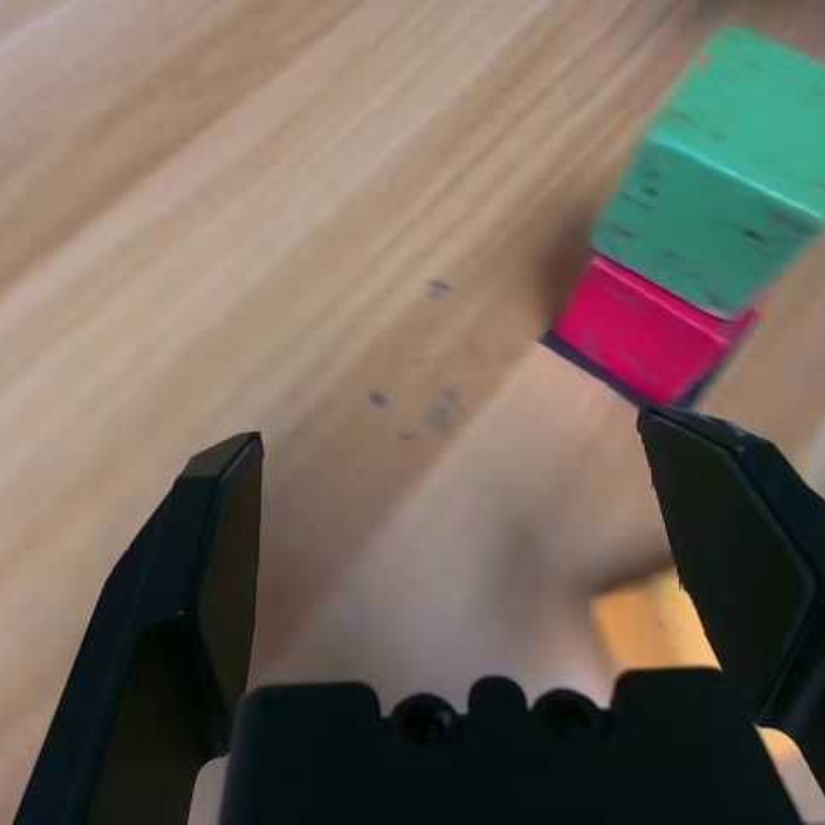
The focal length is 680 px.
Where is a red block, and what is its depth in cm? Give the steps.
Pixel: (623, 322)
Opposite edges: (576, 289), (716, 362)
Span in pixels = √((716 - 576)² + (362 - 289)²) = 158 px
True span ≈ 4.0 cm
Distance from the camera = focal length · true span / span in pixels = 680 · 4.0 / 158 = 17.2 cm
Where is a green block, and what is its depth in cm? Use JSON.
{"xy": [757, 150], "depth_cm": 13.5}
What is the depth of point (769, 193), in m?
0.132
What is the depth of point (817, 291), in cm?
21.7
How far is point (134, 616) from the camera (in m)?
0.075
